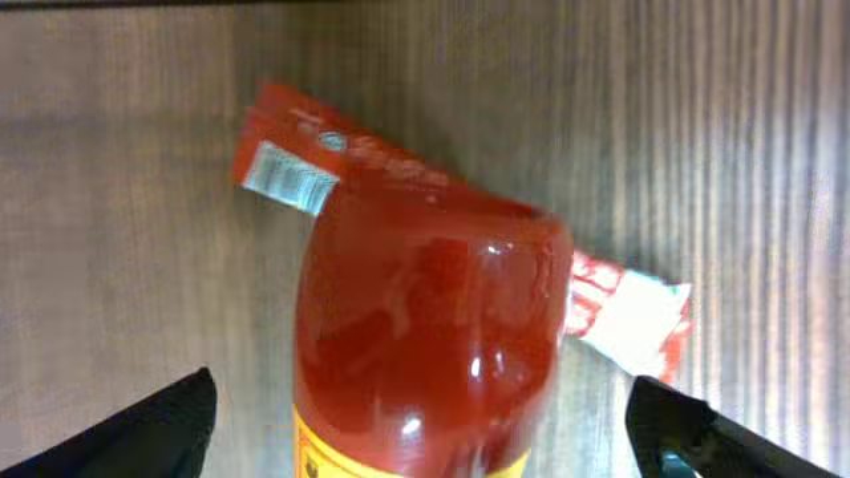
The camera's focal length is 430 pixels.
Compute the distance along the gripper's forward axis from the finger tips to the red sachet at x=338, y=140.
53 millimeters
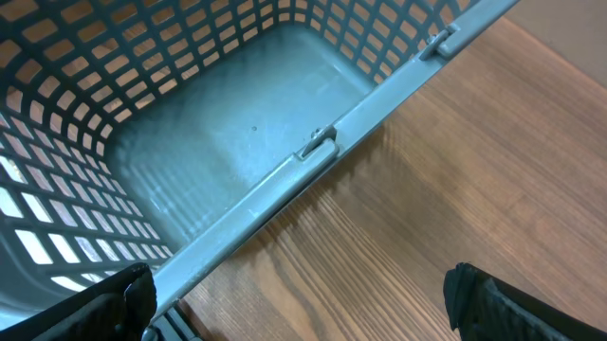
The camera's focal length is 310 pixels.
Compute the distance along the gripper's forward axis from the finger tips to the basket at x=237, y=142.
350 millimeters
